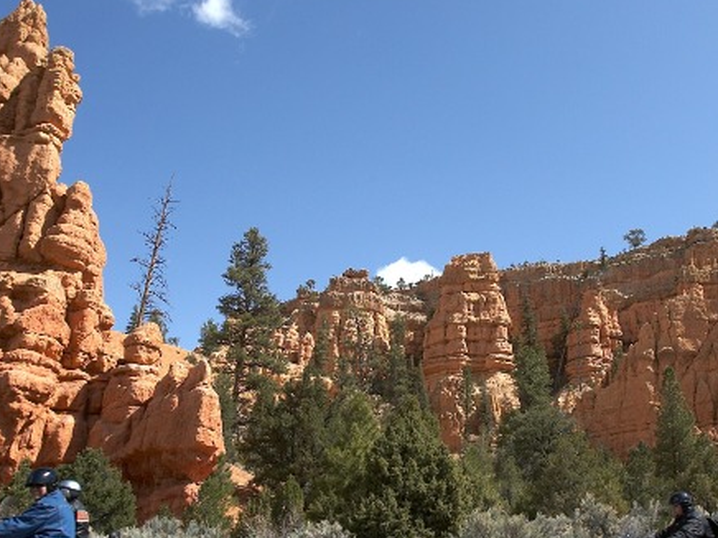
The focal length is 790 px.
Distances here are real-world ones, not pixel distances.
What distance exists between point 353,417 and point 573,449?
1001cm

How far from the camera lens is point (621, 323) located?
77.5m

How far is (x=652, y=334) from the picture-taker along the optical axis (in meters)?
67.4

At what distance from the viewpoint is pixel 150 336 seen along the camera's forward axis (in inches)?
1661

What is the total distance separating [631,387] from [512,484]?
3309 cm

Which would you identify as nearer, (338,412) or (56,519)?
(56,519)

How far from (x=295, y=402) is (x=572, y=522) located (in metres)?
19.3

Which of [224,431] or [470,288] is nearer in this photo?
[224,431]

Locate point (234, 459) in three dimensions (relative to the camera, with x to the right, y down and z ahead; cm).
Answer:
(-693, 1079, 4571)

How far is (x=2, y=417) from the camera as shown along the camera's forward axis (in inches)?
1460

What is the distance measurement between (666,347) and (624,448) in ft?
33.3

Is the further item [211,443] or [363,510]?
[211,443]

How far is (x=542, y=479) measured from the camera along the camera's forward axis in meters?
34.0

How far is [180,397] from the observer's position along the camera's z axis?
37.1 metres

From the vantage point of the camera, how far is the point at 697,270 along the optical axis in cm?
7278

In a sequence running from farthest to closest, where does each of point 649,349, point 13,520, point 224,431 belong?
point 649,349 → point 224,431 → point 13,520

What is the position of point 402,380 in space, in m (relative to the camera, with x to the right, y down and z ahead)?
(3.78, 9.32, 66.06)

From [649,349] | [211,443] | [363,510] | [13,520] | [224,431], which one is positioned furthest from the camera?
[649,349]

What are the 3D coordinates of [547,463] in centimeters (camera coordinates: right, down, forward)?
(865, 884, 3577)

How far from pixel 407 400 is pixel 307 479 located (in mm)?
11406

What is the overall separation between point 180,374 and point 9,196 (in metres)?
13.7

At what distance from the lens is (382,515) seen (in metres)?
18.0

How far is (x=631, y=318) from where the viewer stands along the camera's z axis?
76901 mm
